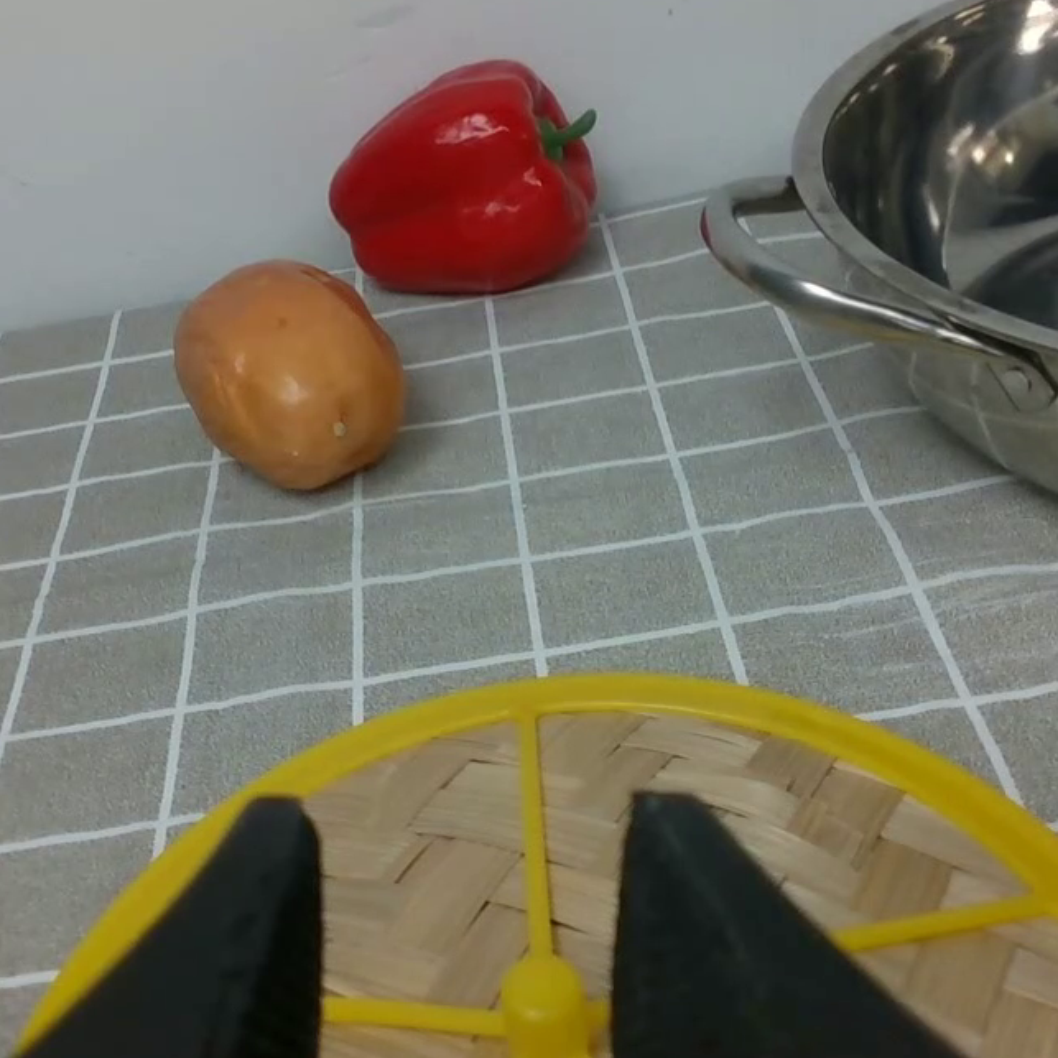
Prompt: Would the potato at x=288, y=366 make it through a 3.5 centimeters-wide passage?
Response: No.

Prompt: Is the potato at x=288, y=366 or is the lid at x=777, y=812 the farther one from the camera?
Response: potato

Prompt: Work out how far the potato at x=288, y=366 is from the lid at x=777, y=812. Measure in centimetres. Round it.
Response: 18

